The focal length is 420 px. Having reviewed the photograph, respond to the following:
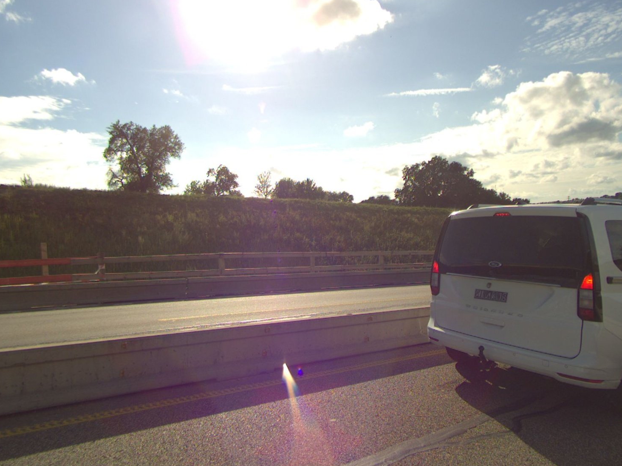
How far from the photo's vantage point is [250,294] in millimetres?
11224

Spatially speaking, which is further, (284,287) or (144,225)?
(144,225)

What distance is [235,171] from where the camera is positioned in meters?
68.2

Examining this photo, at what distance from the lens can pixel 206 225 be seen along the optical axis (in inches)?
1867

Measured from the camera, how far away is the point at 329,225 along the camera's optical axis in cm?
5859

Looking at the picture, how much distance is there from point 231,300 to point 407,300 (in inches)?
251

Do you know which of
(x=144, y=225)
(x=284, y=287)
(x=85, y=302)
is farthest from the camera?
(x=144, y=225)

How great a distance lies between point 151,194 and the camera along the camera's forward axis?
49.1m

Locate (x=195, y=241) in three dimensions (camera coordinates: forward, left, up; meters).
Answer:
(43.91, 12.35, -0.87)

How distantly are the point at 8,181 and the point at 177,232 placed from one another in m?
19.3

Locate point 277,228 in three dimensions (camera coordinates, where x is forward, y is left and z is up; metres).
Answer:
(52.03, 4.27, 0.54)

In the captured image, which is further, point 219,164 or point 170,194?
point 219,164

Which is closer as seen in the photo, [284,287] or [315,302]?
[315,302]

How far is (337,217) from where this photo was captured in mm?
61861

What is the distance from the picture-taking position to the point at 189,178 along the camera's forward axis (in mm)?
66271

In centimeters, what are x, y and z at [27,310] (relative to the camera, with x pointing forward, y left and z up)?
(835, 595, -157)

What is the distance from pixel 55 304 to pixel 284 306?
202 inches

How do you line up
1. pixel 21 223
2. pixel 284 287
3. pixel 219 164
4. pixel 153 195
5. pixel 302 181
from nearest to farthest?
1. pixel 284 287
2. pixel 21 223
3. pixel 153 195
4. pixel 219 164
5. pixel 302 181

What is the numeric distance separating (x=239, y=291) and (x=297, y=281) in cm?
221

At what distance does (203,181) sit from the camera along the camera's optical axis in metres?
63.1

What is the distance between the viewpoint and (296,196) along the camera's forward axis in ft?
208

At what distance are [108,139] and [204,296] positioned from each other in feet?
204

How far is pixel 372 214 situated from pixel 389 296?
63230 millimetres
